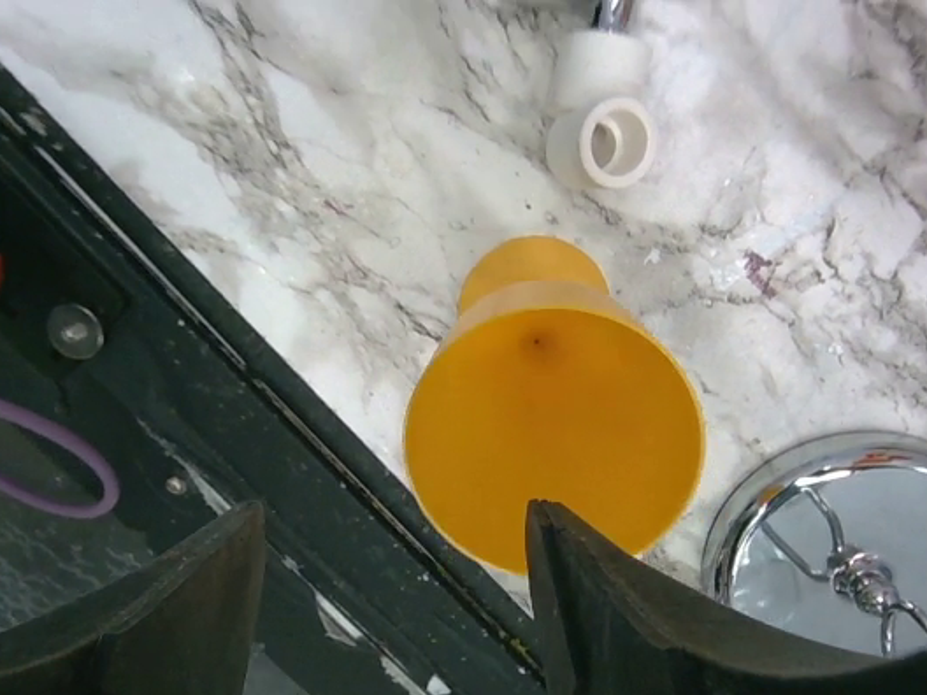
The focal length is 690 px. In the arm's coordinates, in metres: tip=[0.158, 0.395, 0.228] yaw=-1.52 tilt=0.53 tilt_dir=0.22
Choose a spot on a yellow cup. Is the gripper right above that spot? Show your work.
Yellow cup: pixel (499, 425)
Spot straight below the gripper: (423, 433)
Gap right in the image ≈ 0.022 m
Gap up in the image ≈ -0.005 m
Image right, in the arm's axes = (cos(yaw), sin(yaw)) = (cos(-1.52), sin(-1.52)) = (0.051, -0.999)
Image up, in the arm's axes = (-sin(yaw), cos(yaw)) = (0.999, 0.051)
Move = gap right × image right + gap up × image up = 0.022 × (0.051, -0.999) + (-0.005) × (0.999, 0.051) = (-0.004, -0.022) m
New position = tip + move = (0.158, 0.395) + (-0.004, -0.022) = (0.154, 0.373) m
Distance to move = √((-0.004)² + (-0.022)²) = 0.022 m
Lined up (within 0.02 m)? 0.022 ≥ 0.02, so no
